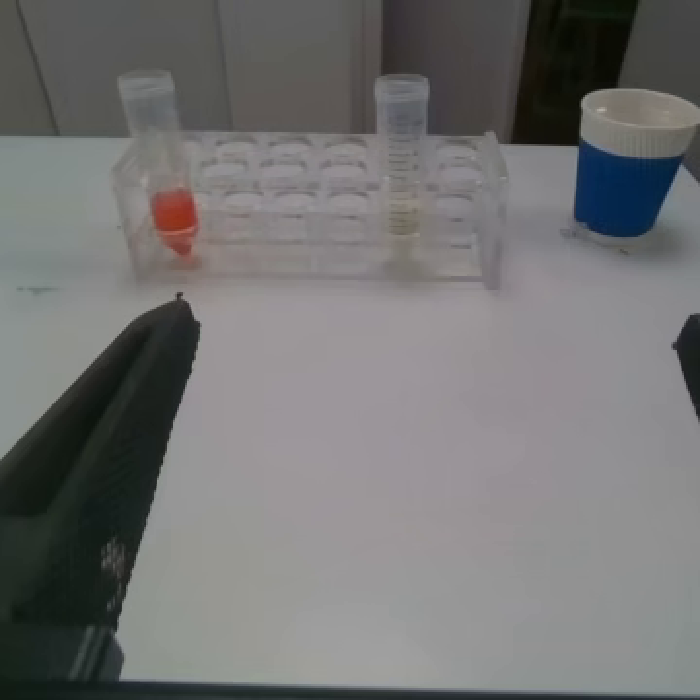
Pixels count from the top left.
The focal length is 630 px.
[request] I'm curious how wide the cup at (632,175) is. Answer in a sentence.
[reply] I'd estimate 2.5 inches.
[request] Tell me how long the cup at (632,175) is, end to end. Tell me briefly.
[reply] Roughly 4.2 inches.
